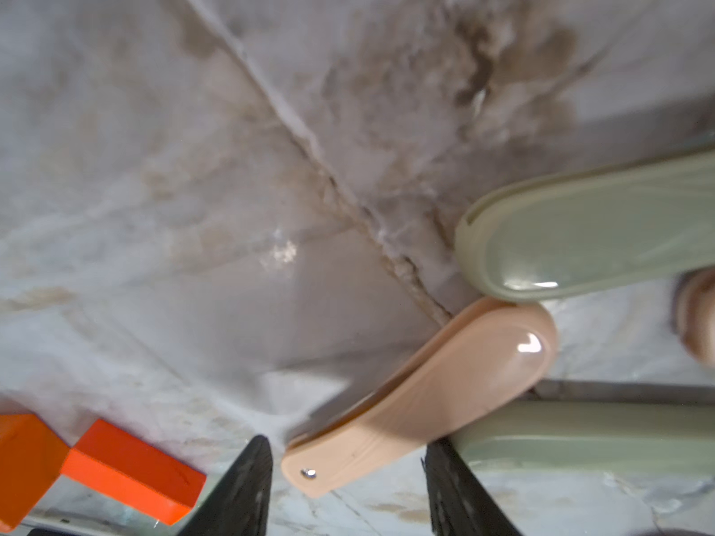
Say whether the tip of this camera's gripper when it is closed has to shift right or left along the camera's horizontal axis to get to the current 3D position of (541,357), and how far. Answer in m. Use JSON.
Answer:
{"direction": "right", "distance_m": 0.043}

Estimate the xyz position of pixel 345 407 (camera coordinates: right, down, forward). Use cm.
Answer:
(-0.4, 4.3, 9.6)

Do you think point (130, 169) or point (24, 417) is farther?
point (24, 417)

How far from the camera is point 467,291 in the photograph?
7.2cm

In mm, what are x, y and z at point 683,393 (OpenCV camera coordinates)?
(85, 31, 80)

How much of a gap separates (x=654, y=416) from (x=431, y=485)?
61 millimetres

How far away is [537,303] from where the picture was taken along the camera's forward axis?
67 mm

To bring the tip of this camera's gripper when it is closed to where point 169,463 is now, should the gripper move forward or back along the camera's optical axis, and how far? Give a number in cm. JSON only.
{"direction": "forward", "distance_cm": 2.4}

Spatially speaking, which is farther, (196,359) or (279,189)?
(196,359)

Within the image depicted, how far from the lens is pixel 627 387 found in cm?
8.1

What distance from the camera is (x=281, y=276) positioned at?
76mm

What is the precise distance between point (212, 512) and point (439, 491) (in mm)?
56

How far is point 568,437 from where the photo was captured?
0.254ft

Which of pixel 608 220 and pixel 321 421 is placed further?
pixel 321 421

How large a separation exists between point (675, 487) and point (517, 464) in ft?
0.198

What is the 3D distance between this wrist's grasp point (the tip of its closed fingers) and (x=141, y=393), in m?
0.076

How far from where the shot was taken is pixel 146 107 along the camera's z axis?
6.0cm

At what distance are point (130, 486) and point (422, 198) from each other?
0.472 feet

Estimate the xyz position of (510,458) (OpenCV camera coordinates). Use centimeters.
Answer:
(4.2, 5.0, 8.3)

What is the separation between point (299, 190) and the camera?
6.5 centimetres

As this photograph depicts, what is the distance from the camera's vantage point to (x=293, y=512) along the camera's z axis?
0.133 meters

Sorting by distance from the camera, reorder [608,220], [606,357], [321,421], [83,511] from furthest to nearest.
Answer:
[83,511], [321,421], [606,357], [608,220]

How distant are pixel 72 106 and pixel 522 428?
12.5cm

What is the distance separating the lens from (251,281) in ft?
0.254

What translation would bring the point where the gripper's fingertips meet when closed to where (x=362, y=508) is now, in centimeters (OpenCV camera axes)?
(0.5, 4.3, 3.2)

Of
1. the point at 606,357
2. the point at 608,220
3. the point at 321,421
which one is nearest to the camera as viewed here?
the point at 608,220
